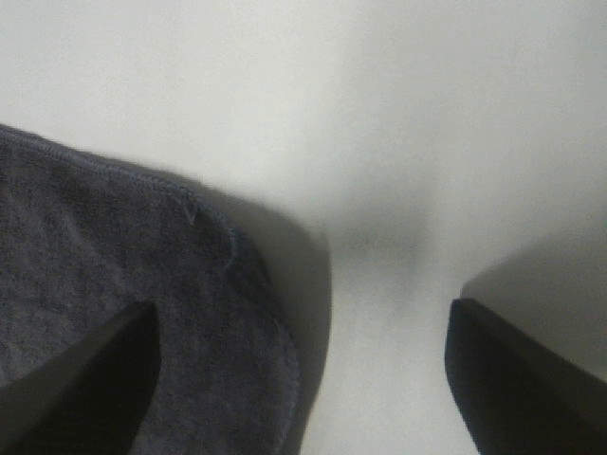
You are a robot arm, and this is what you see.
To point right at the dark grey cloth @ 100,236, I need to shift 7.5 cm to the left and 0.0 cm up.
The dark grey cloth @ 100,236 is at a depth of 17.8 cm.
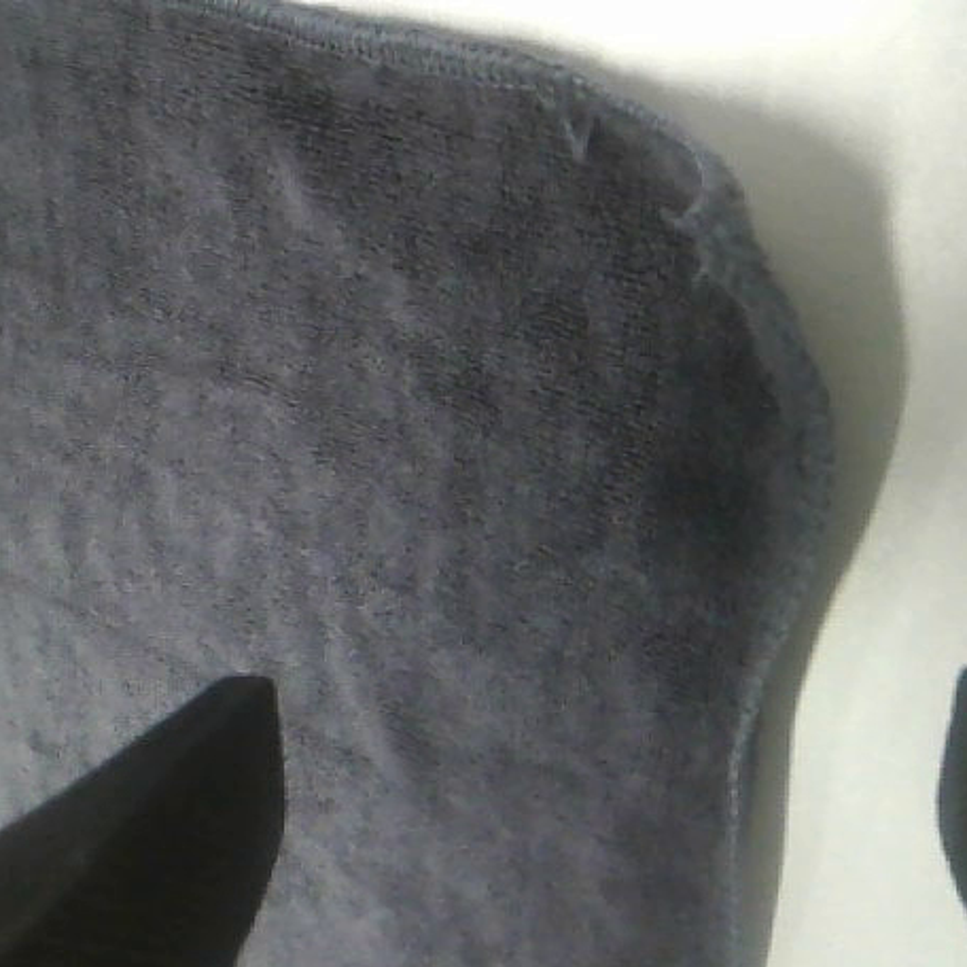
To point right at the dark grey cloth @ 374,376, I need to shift 3.9 cm to the left and 2.2 cm up.
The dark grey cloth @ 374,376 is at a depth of 18.5 cm.
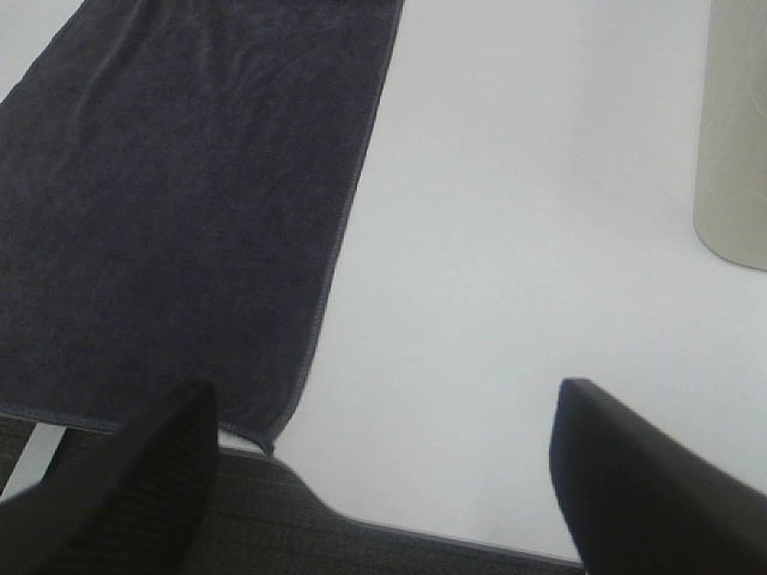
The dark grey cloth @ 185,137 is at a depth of 49.1 cm.
